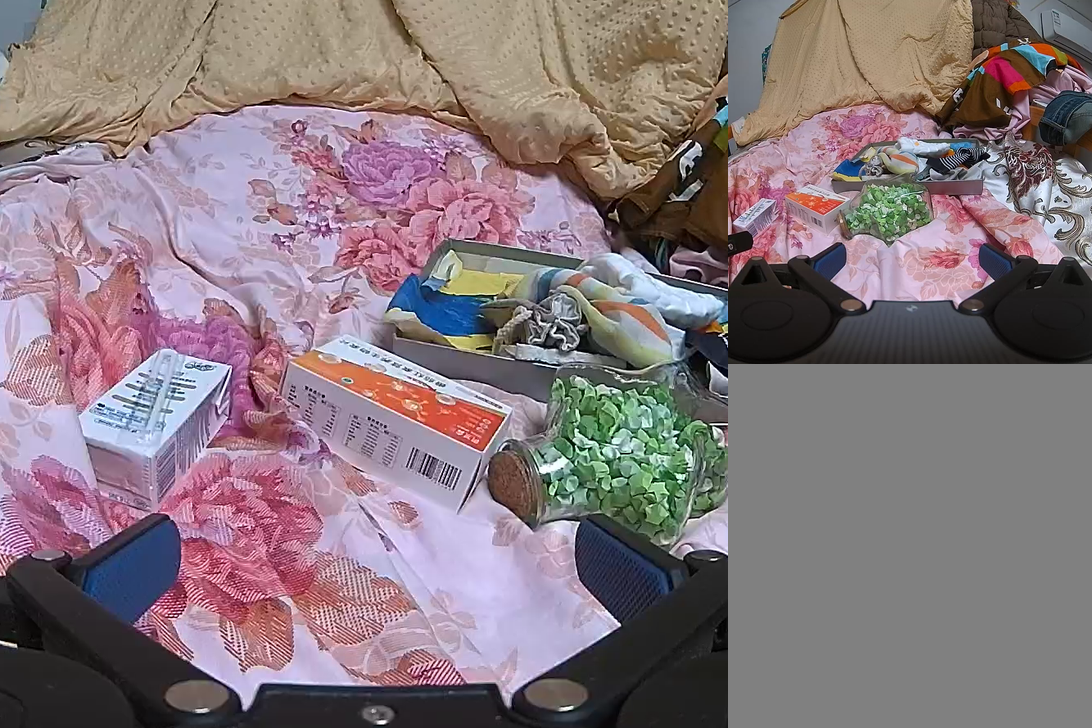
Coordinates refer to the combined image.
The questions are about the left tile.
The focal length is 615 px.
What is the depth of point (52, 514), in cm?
19.5
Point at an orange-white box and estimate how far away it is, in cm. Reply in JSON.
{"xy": [396, 418], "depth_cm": 33.4}
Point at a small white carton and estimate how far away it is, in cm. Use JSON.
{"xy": [159, 427], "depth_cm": 29.0}
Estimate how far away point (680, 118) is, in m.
0.74
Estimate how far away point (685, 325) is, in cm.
45.9
